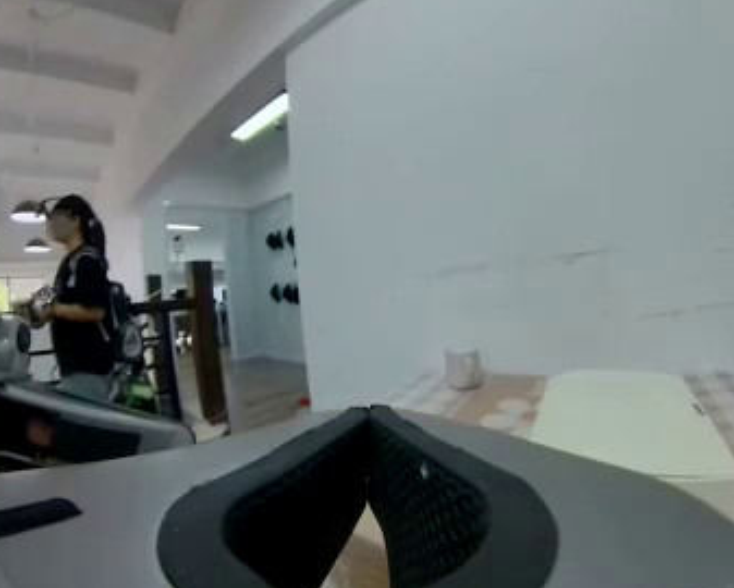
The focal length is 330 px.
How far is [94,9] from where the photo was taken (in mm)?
1631

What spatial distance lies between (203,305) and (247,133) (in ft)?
7.625

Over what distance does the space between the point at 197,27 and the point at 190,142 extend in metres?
0.957

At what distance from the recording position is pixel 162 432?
0.152m

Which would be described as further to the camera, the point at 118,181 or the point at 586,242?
the point at 118,181

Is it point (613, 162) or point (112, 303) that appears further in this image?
point (112, 303)

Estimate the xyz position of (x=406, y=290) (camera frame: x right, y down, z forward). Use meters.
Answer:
(0.119, -0.009, 0.989)

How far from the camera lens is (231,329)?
182.70 inches

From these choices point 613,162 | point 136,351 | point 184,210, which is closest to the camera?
point 613,162

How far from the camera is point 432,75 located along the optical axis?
84.1 centimetres

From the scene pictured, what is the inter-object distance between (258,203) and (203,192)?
0.827 m

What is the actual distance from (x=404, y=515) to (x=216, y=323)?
2.332m

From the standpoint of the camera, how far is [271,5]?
48.81 inches

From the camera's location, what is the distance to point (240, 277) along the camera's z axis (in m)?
4.686

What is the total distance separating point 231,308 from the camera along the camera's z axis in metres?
4.623

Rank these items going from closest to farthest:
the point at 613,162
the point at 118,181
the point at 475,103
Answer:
the point at 613,162 < the point at 475,103 < the point at 118,181

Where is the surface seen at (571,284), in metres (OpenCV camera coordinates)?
(0.472, -0.013, 0.692)

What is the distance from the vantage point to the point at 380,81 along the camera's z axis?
3.150ft

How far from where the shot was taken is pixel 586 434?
45.7 centimetres

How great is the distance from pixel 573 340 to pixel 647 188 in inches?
14.95

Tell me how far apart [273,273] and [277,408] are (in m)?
2.143

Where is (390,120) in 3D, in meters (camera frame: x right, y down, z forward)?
(0.078, -0.549, 0.953)

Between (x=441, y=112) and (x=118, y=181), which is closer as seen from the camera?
(x=441, y=112)
